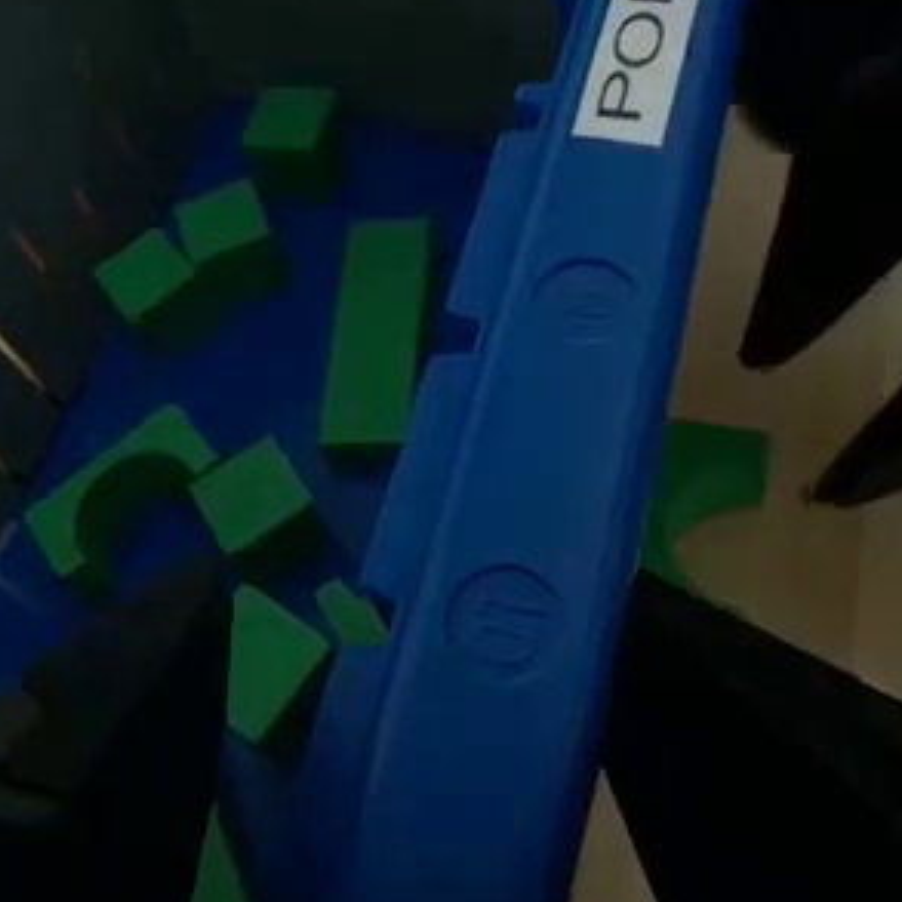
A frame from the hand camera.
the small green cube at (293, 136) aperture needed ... 3.1 cm
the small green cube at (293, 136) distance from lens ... 31.9 cm
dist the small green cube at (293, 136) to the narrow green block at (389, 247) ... 5.2 cm
